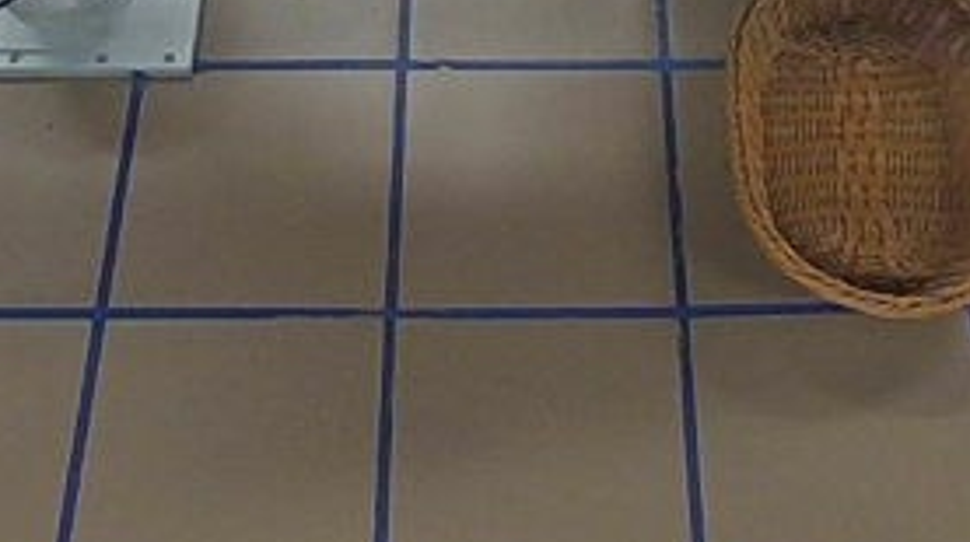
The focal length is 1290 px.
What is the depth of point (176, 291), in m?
1.08
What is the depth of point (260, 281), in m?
1.08
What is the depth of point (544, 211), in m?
1.11
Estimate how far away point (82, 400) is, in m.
1.03
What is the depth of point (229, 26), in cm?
121.2
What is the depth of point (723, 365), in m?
1.04
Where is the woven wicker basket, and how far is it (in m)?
(880, 124), 1.129 m
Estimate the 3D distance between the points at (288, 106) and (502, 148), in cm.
19.8
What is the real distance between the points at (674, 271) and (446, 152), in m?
0.23
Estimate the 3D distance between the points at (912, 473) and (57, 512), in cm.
65.6
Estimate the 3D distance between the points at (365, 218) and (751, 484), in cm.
38.5
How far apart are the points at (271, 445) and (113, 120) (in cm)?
34.1
